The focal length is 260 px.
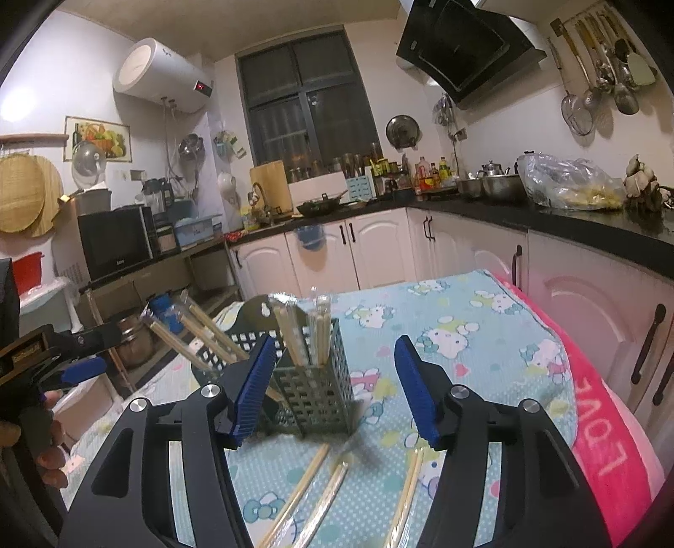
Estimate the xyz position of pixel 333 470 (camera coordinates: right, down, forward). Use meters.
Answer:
(-0.002, 0.197, 0.211)

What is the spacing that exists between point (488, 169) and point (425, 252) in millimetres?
620

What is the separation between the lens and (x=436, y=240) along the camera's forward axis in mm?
1161

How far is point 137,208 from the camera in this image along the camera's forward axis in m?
0.904

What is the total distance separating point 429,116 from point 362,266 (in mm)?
1483

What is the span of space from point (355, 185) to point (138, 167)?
170.3 centimetres

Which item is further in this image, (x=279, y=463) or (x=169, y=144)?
(x=169, y=144)

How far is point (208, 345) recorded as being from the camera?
237 millimetres

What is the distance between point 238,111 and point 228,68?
0.577 metres

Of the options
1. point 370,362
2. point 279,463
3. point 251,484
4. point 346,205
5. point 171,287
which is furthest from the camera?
point 346,205

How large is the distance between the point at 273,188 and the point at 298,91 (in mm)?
1032

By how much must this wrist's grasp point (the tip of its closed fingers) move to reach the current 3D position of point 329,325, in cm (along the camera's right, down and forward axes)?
(-0.6, 0.0, 6.4)

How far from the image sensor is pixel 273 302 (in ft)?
0.633

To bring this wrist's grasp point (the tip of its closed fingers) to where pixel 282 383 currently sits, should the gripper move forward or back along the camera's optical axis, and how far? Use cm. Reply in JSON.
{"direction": "forward", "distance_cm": 11.8}

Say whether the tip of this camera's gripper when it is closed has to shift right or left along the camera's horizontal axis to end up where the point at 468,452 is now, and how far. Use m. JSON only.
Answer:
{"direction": "right", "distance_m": 0.034}

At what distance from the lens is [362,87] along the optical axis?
6.237 feet

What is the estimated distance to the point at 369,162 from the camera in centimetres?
204.7

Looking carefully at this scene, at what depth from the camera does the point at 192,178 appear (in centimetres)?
177.7

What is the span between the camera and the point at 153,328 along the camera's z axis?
9.21 inches

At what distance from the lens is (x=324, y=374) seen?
0.772 feet

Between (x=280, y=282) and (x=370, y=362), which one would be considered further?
(x=280, y=282)

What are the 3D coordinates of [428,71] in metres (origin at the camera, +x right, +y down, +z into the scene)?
(0.591, -1.299, 1.169)

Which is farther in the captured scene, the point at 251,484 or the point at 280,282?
the point at 280,282

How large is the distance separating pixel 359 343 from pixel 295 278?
4.486 feet

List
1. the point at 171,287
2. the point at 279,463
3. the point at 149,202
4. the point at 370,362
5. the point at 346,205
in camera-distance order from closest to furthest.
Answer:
the point at 279,463
the point at 370,362
the point at 149,202
the point at 171,287
the point at 346,205

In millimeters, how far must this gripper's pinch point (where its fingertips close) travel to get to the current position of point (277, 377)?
146

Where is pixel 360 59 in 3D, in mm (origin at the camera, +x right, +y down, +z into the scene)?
(238, -2017, 1762)
